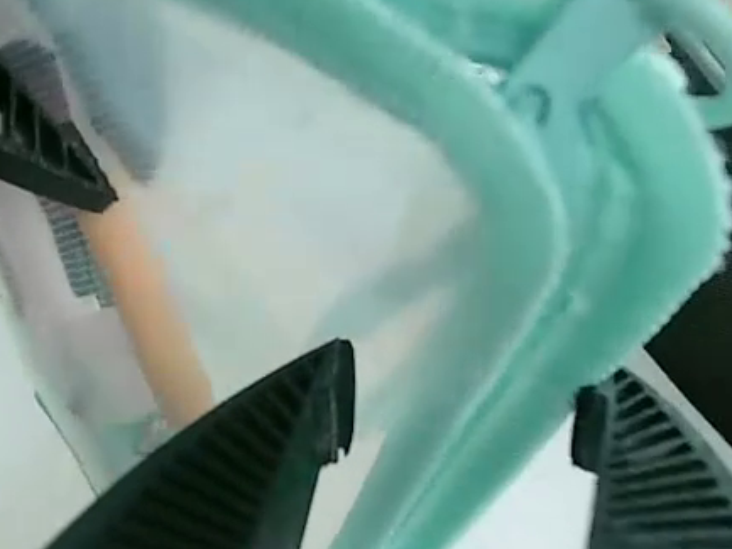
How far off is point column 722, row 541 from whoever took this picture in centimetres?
approx. 8.8 centimetres
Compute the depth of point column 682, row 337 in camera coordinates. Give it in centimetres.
approx. 69.4 centimetres
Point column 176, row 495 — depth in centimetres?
approx. 9.3 centimetres
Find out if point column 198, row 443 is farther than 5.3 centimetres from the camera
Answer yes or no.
yes
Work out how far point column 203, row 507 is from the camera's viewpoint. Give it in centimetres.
approx. 9.2 centimetres
